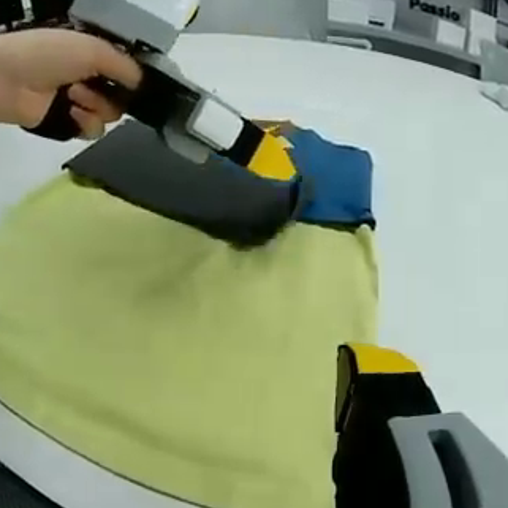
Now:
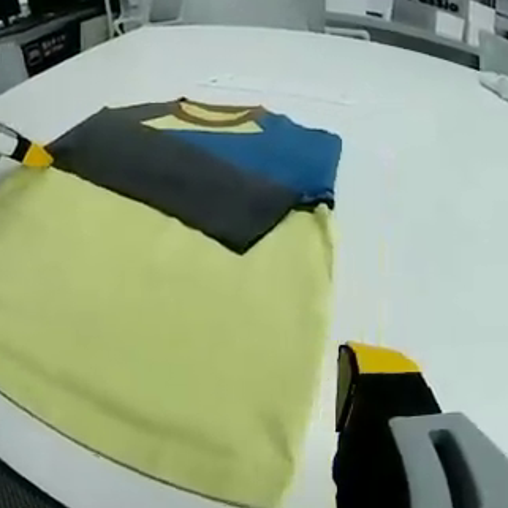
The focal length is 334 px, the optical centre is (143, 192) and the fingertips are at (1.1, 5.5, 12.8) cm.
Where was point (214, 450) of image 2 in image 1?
[237, 467]
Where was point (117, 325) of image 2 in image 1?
[140, 344]
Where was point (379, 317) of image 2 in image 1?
[409, 334]
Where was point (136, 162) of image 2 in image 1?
[164, 177]
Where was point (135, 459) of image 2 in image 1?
[148, 476]
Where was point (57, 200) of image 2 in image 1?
[78, 215]
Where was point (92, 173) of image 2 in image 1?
[119, 188]
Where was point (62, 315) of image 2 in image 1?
[82, 335]
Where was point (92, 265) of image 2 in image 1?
[117, 283]
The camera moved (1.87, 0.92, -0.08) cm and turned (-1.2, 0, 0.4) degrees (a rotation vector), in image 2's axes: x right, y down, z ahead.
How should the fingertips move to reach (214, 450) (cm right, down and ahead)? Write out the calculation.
In image 1: (237, 467)
Lens distortion: too large to triangulate
Estimated depth: about 13.7 cm
Right of the camera: about 3.8 cm
Down from the camera: about 13.9 cm
Offset = (right, down, depth) - fingertips = (3.8, 13.9, 13.7) - (1.1, 5.5, 12.8) = (2.7, 8.4, 0.9) cm
Between the fingers? no
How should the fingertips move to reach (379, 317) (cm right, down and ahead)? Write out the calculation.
In image 1: (409, 334)
Lens distortion: too large to triangulate
Estimated depth: about 17.8 cm
Right of the camera: about 16.4 cm
Down from the camera: about 8.7 cm
Offset = (right, down, depth) - fingertips = (16.4, 8.7, 17.8) - (1.1, 5.5, 12.8) = (15.3, 3.2, 5.0) cm
Between the fingers? no
